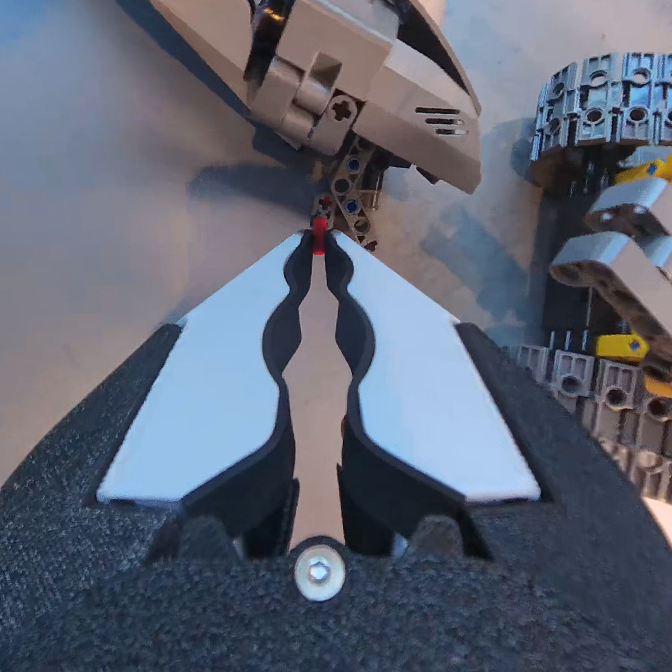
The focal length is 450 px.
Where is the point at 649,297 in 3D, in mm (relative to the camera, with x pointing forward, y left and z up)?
(91, -61, 9)

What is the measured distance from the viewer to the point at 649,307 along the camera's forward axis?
9.1cm

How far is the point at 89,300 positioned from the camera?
0.152m

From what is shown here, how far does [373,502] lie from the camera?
79mm

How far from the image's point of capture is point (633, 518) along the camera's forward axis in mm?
66

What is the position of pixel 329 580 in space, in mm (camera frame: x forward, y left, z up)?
(56, 1, -27)

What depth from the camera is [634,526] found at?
6.5 centimetres

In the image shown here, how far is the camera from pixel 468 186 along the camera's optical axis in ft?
0.397

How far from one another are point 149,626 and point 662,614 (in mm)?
57

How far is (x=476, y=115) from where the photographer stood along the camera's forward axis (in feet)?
0.366

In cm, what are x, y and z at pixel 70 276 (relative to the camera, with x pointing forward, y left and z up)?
(15.0, 9.1, 2.2)

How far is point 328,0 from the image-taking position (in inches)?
3.61

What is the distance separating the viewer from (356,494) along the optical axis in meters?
0.082
